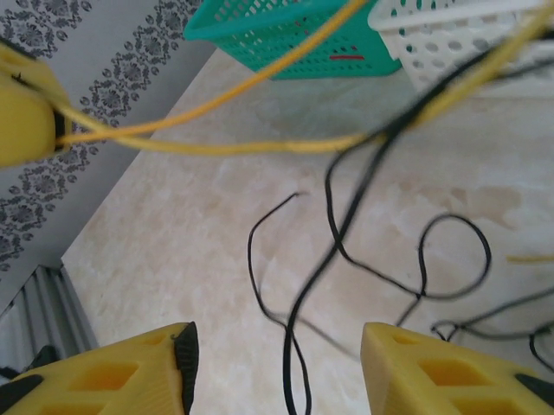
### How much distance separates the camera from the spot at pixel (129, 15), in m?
Roughly 0.558 m from the viewpoint.

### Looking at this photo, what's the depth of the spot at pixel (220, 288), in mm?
Roughly 302 mm from the viewpoint.

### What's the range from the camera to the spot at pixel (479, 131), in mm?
Approximately 233 mm.

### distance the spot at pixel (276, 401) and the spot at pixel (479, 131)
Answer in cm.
Estimated: 22.8 cm.

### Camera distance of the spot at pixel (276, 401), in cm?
Maybe 22.1 cm.

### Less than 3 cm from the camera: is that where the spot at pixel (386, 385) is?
no

